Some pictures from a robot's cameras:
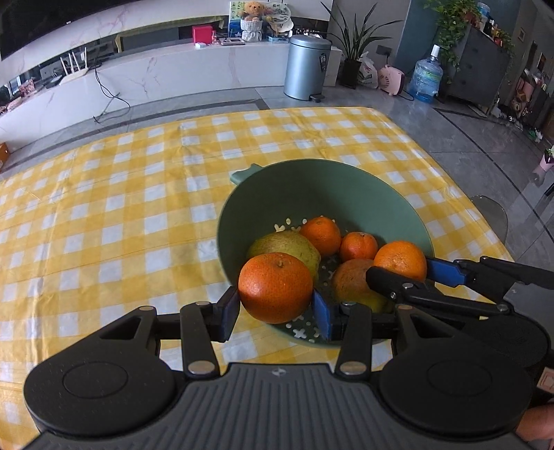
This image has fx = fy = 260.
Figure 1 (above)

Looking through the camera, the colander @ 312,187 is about 0.29 m away.
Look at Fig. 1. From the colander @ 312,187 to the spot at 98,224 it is 0.28 m.
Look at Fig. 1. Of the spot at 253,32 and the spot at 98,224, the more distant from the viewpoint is the spot at 253,32.
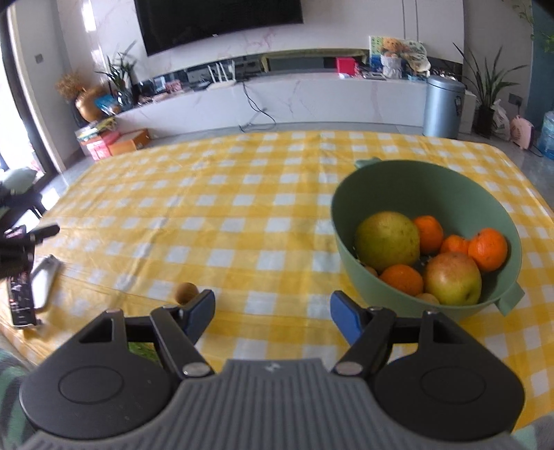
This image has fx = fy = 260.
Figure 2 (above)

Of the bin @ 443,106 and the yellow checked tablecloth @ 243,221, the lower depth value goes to the yellow checked tablecloth.
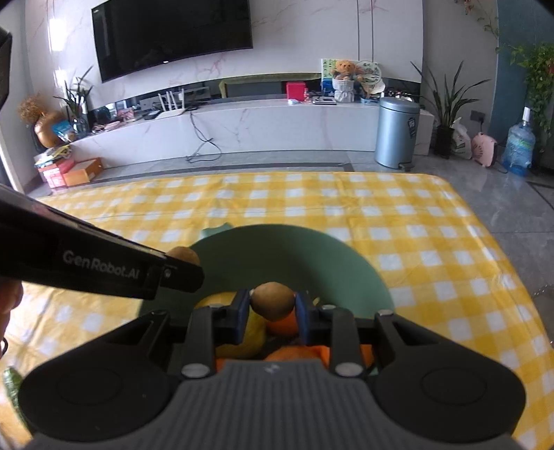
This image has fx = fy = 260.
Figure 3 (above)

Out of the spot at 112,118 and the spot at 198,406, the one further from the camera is the spot at 112,118.
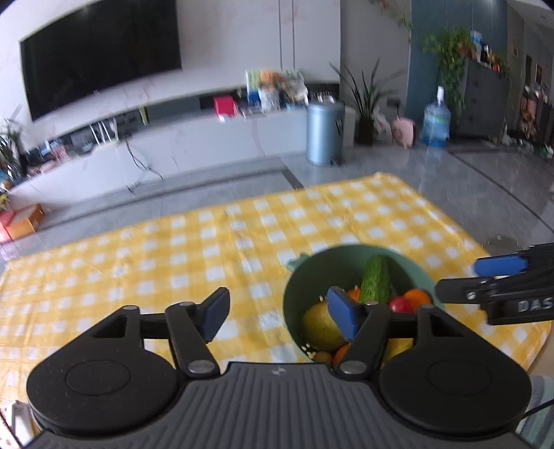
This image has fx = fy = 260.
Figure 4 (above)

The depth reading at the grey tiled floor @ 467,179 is 1.55 m.
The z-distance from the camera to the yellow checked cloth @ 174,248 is 0.47 m.
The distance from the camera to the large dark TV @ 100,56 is 1.07 m.
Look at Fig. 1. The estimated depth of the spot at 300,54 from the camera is 1.25 m.
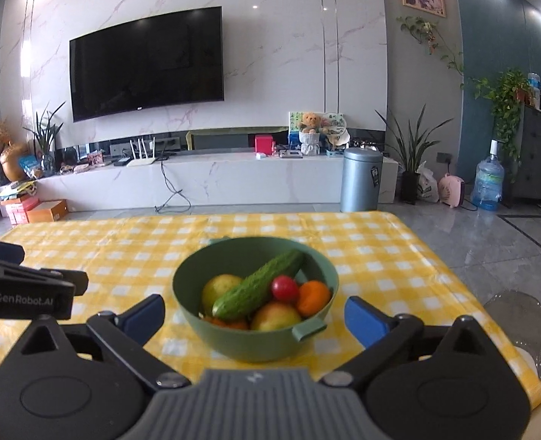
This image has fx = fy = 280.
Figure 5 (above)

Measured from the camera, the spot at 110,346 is 0.06 m away.
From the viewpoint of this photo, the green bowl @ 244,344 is 0.26 m away.
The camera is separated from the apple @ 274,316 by 0.29 m.
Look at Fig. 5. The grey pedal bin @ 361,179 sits 1.63 m from the camera.
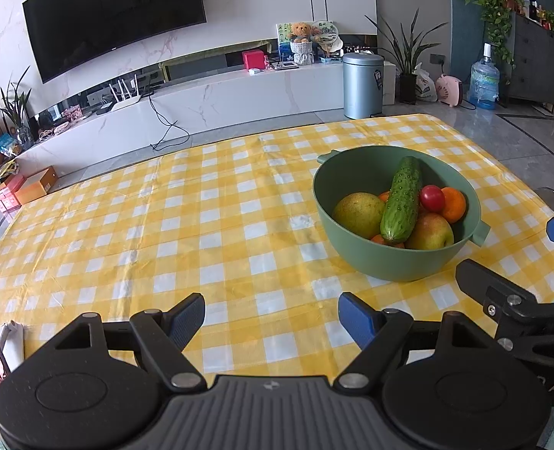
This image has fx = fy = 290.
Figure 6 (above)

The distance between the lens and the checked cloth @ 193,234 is 0.39 m.
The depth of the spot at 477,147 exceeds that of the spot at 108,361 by 0.46 m.
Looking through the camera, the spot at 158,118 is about 1.58 m away.
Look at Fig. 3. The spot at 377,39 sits 1.37 m from the camera.
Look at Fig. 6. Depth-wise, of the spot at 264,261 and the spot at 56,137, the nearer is the spot at 264,261.
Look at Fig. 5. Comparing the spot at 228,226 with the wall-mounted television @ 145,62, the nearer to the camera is the spot at 228,226.
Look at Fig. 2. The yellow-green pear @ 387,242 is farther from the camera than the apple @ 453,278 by 0.04 m.
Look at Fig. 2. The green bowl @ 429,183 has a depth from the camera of 0.27 m.
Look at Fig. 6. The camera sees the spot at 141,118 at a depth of 1.56 m.
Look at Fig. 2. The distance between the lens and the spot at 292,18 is 1.25 m.
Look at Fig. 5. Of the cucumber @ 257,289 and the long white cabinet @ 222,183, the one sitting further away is the long white cabinet.
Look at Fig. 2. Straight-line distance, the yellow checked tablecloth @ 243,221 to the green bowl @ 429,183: 0.25 m.
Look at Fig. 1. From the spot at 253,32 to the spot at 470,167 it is 1.66 m.
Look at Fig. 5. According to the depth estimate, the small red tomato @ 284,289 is 0.31 m from the camera.
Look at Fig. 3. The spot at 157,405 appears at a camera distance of 0.04 m.
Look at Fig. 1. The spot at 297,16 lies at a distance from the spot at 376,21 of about 0.71 m.
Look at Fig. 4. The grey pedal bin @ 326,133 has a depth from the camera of 1.53 m.
